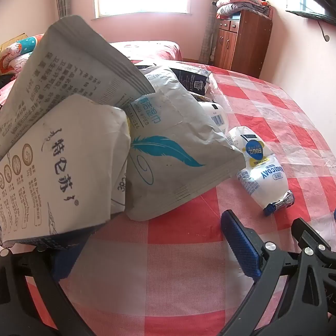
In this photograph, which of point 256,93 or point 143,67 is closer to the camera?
point 143,67

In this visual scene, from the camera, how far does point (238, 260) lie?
7.8 cm

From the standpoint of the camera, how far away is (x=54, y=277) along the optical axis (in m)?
0.043

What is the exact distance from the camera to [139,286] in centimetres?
8.3

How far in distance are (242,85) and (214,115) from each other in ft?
0.709

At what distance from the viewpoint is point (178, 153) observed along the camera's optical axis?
102 millimetres

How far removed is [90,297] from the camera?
2.85 inches

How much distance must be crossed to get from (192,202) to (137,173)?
0.052m

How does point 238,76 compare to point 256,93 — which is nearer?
point 256,93

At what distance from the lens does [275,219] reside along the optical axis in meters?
0.114

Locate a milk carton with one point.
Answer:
(55, 168)

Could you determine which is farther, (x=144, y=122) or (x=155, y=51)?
(x=155, y=51)

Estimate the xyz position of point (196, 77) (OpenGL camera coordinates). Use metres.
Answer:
(0.046, 0.137, -0.211)

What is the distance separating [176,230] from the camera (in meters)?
0.110

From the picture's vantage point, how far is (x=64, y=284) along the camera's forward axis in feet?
0.243

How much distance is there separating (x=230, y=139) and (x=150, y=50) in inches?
37.68

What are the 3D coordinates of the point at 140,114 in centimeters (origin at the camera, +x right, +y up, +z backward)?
(-2.0, 4.1, -11.3)

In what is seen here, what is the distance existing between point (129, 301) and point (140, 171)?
91mm
